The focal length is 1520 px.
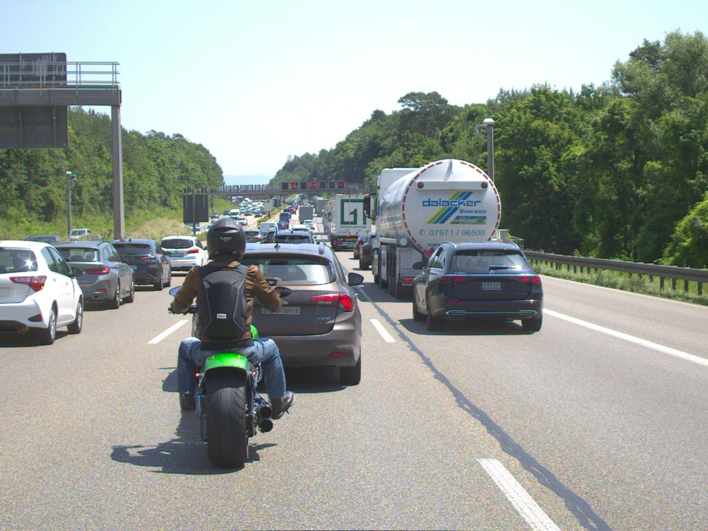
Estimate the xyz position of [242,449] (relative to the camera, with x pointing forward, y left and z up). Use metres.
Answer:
(9.57, 0.70, -1.15)

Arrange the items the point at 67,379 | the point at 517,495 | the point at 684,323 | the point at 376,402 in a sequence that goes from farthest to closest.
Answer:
the point at 684,323 > the point at 67,379 > the point at 376,402 > the point at 517,495

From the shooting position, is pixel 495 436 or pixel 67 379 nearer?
pixel 495 436

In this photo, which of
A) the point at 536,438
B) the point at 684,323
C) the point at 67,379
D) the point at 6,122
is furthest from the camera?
the point at 6,122

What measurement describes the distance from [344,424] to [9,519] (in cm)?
471

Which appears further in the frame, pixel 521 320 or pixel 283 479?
pixel 521 320

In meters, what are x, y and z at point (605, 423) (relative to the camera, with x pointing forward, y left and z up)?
(12.76, -2.11, -1.32)

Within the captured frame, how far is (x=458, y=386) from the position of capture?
15.8 m

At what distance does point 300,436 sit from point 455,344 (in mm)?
10475

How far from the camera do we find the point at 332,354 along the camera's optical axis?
14845 mm

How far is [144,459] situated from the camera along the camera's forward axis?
1053 cm

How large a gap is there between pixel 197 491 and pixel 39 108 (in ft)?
188

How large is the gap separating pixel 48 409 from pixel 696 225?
204 ft

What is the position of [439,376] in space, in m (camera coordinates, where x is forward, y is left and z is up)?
(16.96, -0.96, -1.23)

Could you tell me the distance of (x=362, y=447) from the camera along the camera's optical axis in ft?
36.8

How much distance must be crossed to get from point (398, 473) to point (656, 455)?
209 centimetres

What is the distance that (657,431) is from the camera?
40.5ft

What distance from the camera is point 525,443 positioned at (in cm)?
1153

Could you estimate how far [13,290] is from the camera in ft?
69.9

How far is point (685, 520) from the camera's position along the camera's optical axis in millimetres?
8441

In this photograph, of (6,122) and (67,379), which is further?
(6,122)

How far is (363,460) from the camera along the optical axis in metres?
10.6

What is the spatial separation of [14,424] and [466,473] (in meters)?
4.36
